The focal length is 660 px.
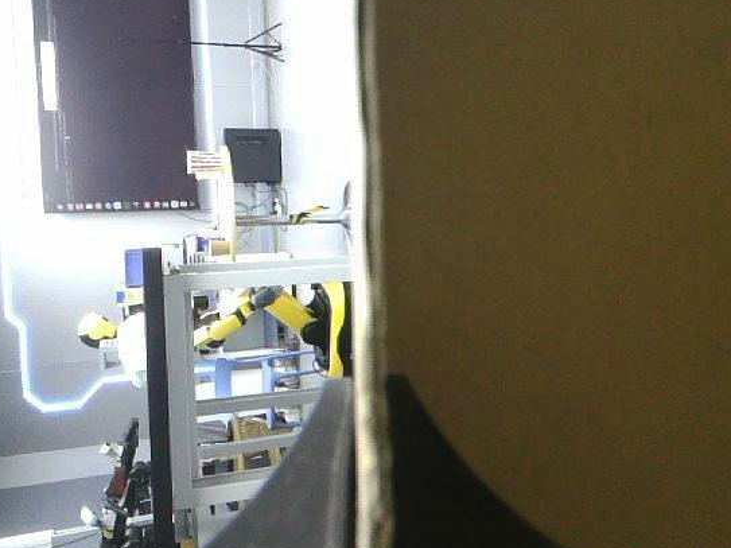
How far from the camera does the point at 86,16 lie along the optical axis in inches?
239.34

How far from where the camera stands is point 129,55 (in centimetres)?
620.4

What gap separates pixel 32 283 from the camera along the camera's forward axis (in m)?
6.21

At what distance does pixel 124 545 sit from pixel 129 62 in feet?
17.16

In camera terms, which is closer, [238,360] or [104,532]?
[104,532]

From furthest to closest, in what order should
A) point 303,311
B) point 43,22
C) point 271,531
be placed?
point 43,22, point 303,311, point 271,531

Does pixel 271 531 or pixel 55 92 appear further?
pixel 55 92

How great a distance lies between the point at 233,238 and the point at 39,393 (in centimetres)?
358.8

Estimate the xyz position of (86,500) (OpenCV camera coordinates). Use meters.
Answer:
(-2.435, 1.976, 5.931)

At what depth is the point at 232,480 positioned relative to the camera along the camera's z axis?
1960 mm

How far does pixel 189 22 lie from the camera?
630.6 cm

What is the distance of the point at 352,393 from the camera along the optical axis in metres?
0.11

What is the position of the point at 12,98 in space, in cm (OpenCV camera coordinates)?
(-316.5, -157.6, 596.3)

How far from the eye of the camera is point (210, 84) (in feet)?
21.36

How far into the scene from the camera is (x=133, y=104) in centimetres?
626.4

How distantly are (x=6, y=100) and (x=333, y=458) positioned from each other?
6.87 meters

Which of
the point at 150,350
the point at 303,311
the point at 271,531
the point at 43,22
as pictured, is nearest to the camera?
the point at 271,531

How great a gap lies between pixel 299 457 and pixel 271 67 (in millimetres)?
6980

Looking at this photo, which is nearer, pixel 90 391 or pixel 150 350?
pixel 150 350

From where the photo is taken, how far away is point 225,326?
414.6 centimetres

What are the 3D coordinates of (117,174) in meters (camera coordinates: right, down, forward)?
(-2.349, -0.949, 6.302)

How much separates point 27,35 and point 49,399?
3.37 m

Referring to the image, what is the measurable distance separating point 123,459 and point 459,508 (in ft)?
8.66
